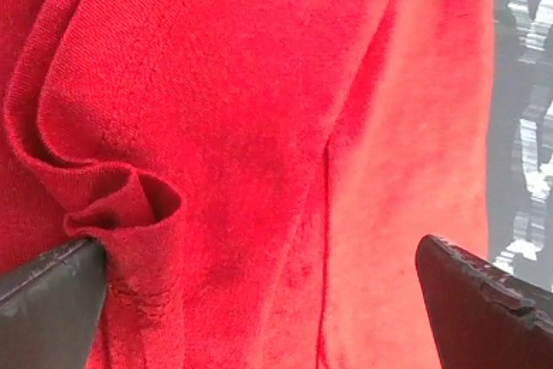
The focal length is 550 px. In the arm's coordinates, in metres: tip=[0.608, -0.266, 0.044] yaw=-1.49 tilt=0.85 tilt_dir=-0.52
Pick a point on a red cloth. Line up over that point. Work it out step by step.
Red cloth: pixel (218, 34)
Spot straight below the gripper: (231, 231)
Error right in the picture: about -0.002 m
Error up in the picture: about 0.056 m
Picture right, in the arm's axes = (cos(yaw), sin(yaw)) = (cos(-1.49), sin(-1.49)) = (0.081, -0.997)
Picture up, in the arm's axes = (-sin(yaw), cos(yaw)) = (0.997, 0.081)
Move = error right * picture right + error up * picture up = -0.002 * (0.081, -0.997) + 0.056 * (0.997, 0.081) = (0.056, 0.007) m
Goal = tip + move = (0.608, -0.266) + (0.056, 0.007) = (0.664, -0.259) m
Distance to move = sqrt(0.056^2 + 0.007^2) = 0.056 m
Lined up before the move (within 0.02 m)? 0.056 >= 0.02, so no
